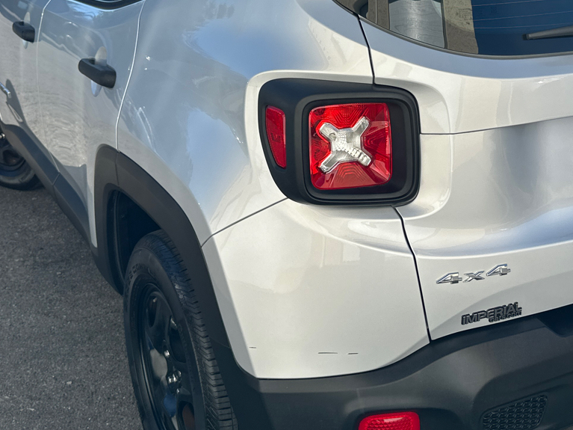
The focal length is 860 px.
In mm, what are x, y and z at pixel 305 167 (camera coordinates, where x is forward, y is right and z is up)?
(1824, 40, 101)

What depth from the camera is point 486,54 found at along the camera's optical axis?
1.82m

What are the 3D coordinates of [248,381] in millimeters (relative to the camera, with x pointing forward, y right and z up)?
(2053, -83, -378)

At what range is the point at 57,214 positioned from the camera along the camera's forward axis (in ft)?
15.8

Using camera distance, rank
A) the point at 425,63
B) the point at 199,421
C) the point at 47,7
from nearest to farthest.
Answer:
1. the point at 425,63
2. the point at 199,421
3. the point at 47,7

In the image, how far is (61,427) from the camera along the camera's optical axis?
303cm

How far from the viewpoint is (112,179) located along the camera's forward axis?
266cm

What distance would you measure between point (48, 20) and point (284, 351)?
5.96 feet

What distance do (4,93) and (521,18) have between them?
9.66 ft

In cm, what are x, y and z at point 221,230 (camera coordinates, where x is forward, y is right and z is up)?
(201, -14, -3)

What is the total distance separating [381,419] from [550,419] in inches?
16.3

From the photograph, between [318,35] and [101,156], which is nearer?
[318,35]

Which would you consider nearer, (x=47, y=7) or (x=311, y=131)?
(x=311, y=131)

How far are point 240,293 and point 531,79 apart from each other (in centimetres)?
81

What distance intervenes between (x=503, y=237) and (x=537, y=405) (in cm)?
42

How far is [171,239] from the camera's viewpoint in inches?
89.7

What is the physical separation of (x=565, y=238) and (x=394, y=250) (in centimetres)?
42

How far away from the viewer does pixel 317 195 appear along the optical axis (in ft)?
6.04

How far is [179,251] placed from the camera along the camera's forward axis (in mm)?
2239

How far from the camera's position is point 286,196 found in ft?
6.12

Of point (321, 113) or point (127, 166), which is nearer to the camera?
point (321, 113)

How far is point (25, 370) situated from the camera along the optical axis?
133 inches

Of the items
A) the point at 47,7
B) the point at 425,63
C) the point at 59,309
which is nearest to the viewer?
the point at 425,63
